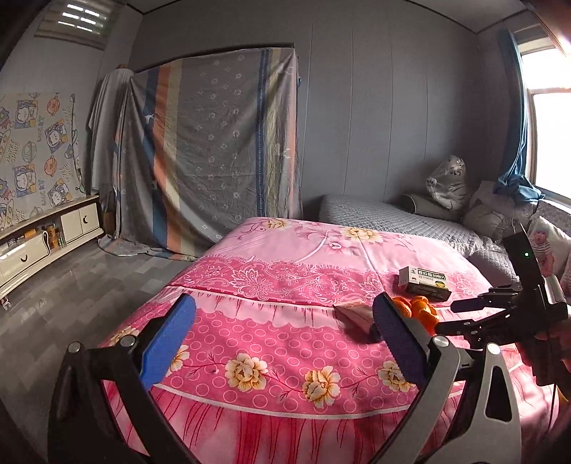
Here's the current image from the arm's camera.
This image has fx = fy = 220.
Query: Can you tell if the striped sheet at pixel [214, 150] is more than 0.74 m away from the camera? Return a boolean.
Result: true
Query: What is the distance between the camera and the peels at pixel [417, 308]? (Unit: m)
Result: It's about 0.27 m away.
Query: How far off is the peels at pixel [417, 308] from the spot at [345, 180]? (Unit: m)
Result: I get 1.78 m.
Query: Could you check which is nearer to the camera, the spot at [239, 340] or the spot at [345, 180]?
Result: The closer one is the spot at [239, 340].
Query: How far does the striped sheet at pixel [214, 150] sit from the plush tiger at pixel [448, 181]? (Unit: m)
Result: I'd say 1.96 m.
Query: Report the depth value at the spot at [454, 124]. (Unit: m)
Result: About 1.56 m.
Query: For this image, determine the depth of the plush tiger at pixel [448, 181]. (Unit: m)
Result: Around 1.54 m.
